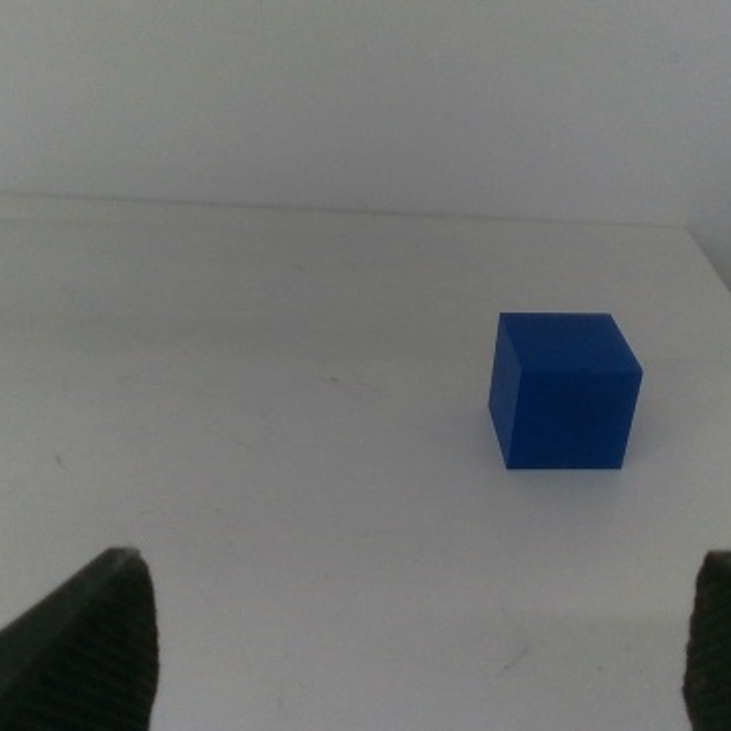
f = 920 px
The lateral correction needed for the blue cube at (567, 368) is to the right.
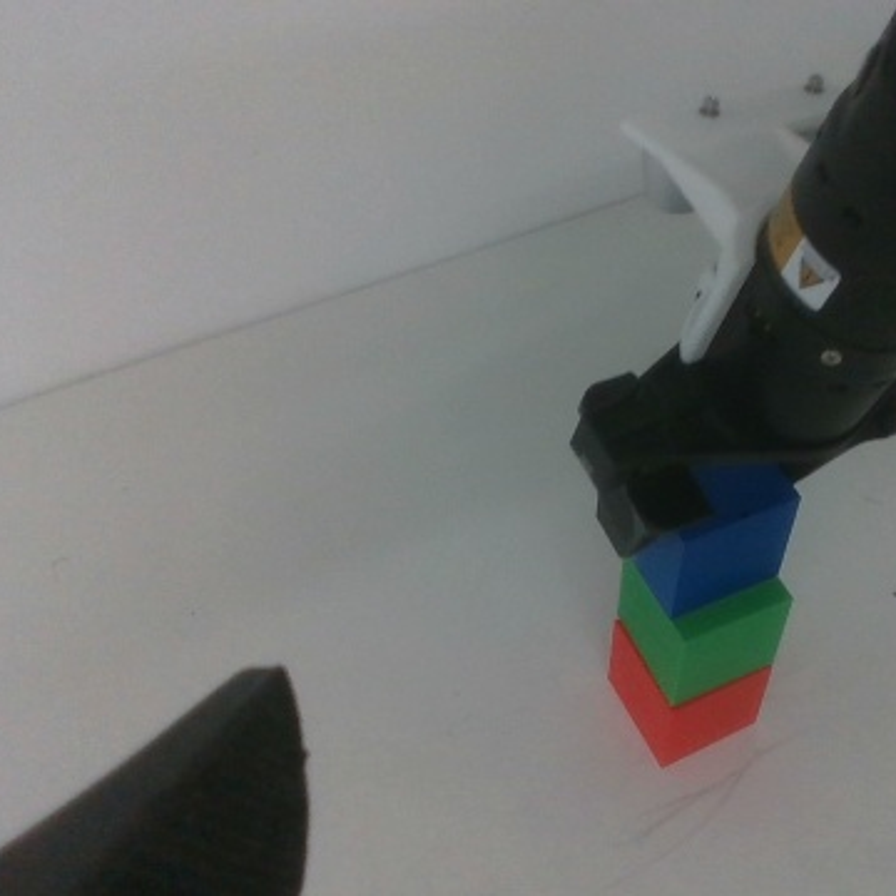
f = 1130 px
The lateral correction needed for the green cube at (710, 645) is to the right.
